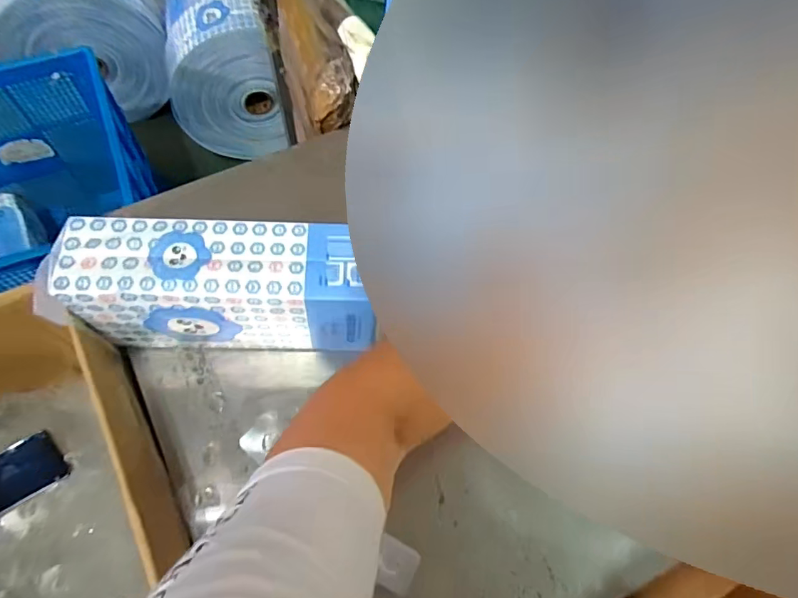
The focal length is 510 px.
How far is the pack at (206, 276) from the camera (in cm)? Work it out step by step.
Edge pixels: (36, 285), (366, 296)
True span: about 37.9 cm
Span in pixels = sqrt((366 - 36)^2 + (296 - 285)^2) = 330 px
Depth = focal length * true span / span in pixels = 510 * 37.9 / 330 = 58.6 cm
